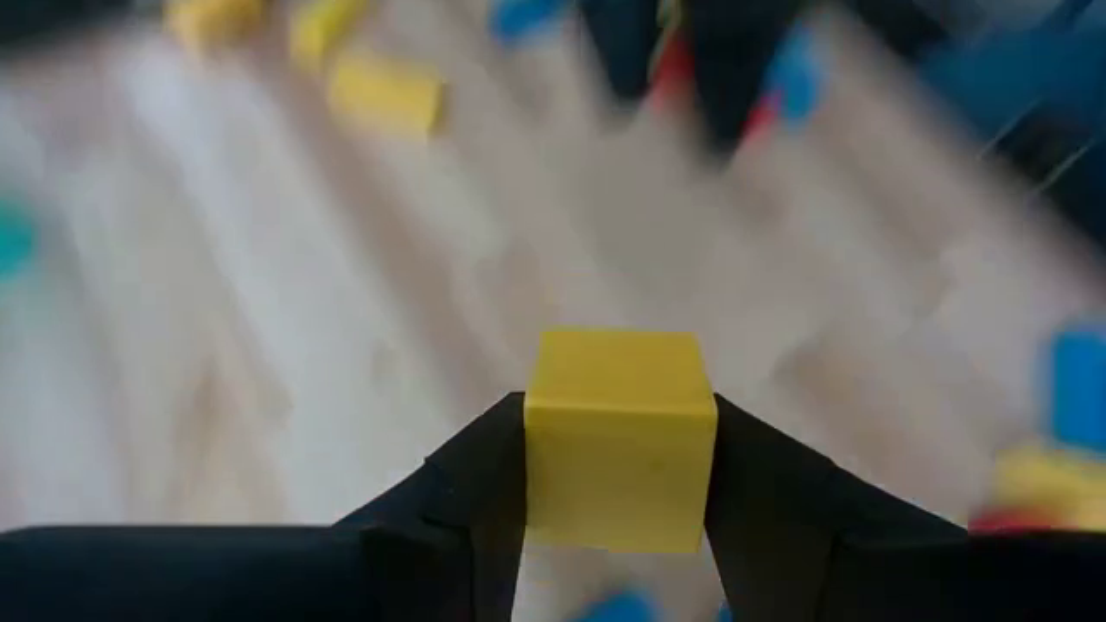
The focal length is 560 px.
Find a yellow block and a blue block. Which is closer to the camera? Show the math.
Yellow block: at (619, 396), depth ≈ 8.5 cm
Blue block: at (1074, 344), depth ≈ 32.9 cm
Compare the depths: 8.5 < 32.9
Closer: yellow block
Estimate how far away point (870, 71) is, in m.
0.42
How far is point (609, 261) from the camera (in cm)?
34.6
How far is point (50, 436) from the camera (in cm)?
28.4
